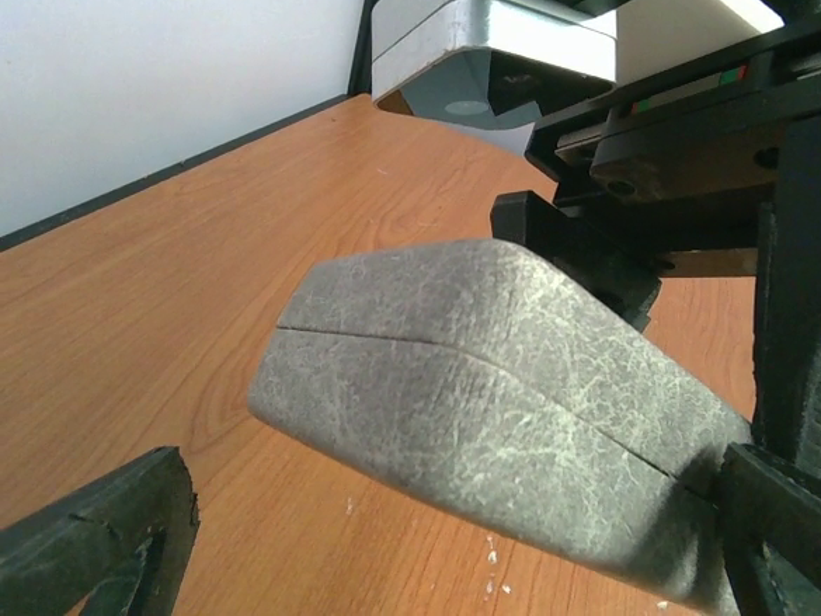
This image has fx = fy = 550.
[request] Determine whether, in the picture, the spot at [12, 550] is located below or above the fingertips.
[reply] below
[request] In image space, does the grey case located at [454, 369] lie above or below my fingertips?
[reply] above
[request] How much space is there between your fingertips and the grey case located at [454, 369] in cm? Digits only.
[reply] 4.1
